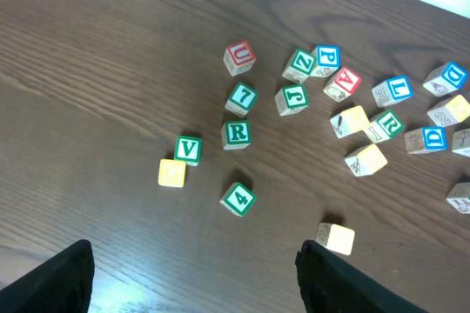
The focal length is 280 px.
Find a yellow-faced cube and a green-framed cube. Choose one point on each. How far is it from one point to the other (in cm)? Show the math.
Yellow-faced cube: pixel (172, 168), depth ≈ 33.8 cm
Green-framed cube: pixel (188, 143), depth ≈ 34.4 cm
Difference across the image ≈ 3.5 cm
Depth difference = 34.4 − 33.8 = 0.6 cm
Straight-line distance = √(difference across the image² + depth difference²) = √(3.5² + 0.6²) = 3.6 cm
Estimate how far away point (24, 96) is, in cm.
37.4
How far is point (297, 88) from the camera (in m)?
0.364
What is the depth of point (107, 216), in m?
0.354
